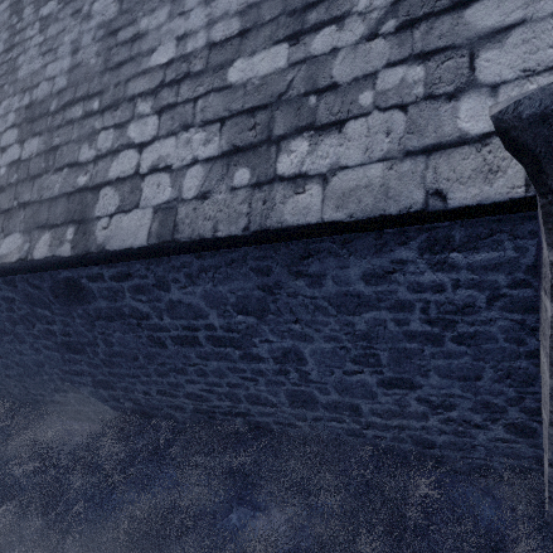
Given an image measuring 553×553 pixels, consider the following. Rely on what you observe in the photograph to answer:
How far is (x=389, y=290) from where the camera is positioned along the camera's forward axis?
2.81 m

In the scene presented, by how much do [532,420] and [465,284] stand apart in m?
1.34

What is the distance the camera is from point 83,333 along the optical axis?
4.97 metres

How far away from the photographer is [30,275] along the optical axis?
477 centimetres

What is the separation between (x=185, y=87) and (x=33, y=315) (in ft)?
11.3

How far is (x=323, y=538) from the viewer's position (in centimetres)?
323

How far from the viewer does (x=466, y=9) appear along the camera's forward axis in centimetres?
237

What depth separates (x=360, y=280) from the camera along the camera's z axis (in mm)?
2872

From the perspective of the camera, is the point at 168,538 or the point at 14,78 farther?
the point at 14,78

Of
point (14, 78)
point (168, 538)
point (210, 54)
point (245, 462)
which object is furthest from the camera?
point (14, 78)

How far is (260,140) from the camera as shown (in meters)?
2.99

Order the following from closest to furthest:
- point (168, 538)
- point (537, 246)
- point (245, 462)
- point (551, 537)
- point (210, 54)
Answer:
point (537, 246), point (551, 537), point (210, 54), point (168, 538), point (245, 462)

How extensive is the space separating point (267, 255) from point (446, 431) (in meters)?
2.18

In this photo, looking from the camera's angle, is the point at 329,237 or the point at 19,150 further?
the point at 19,150

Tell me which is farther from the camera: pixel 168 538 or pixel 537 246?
pixel 168 538

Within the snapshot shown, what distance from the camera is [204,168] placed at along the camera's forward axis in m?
3.22

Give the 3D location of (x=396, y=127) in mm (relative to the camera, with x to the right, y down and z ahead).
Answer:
(725, -876, 2419)

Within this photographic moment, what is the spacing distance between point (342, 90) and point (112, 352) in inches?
153

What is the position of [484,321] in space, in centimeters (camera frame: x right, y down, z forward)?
(143, 31, 261)

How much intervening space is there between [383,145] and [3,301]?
5076 millimetres

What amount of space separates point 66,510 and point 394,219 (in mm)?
5105

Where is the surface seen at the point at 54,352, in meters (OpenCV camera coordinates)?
(-2.89, 1.03, 5.58)

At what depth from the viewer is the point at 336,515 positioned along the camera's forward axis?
351 centimetres
